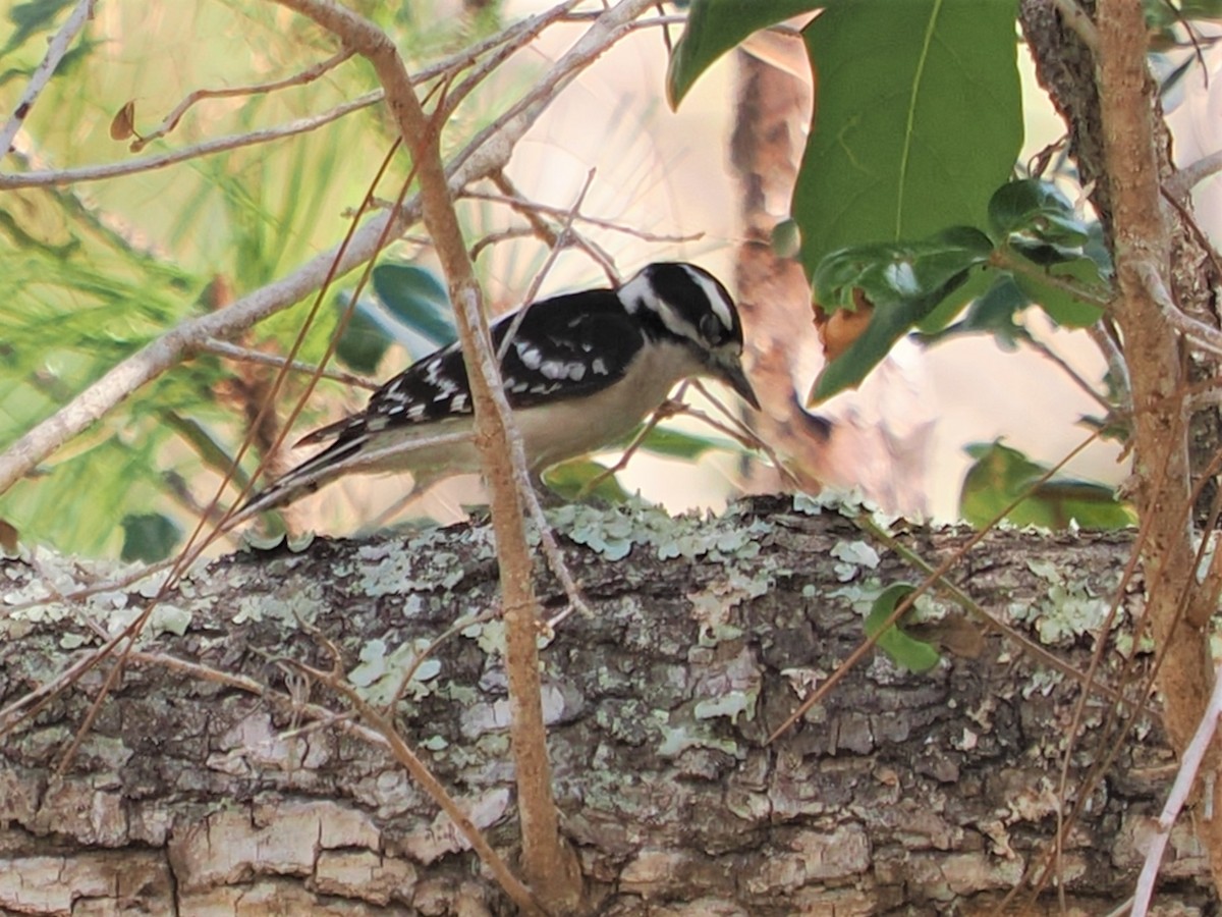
Seen from the camera, the bare branch at (236, 92) lies at a depth of 22.6 in.
Measured in 3D, the distance from the spot at pixel (808, 781) to the green leaf at (890, 294) is 7.9 in.
The straight-line distance between the dry stick at (221, 487) and the bare branch at (236, 92) is 4.4 in.
Of the green leaf at (890, 294) and the spot at pixel (894, 744), the one with the larger depth is the spot at pixel (894, 744).
The distance between the camera and the dry stick at (221, 487) comes out to 24.7 in.
Between the spot at pixel (968, 68) and the spot at pixel (260, 596), the distance is 11.9 in.
The z-distance from the camera to the spot at pixel (260, 596) is 31.9 in.
The spot at pixel (808, 781) appears at a camera distance of 29.4 in.
